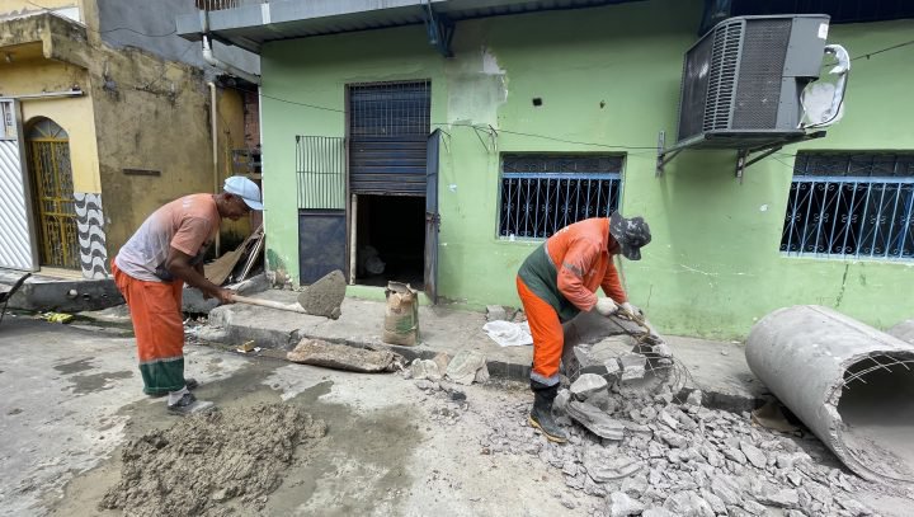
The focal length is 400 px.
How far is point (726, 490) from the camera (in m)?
2.449
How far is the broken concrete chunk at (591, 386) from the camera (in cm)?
311.7
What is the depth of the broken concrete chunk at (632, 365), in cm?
333.2
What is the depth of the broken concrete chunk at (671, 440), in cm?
288.0
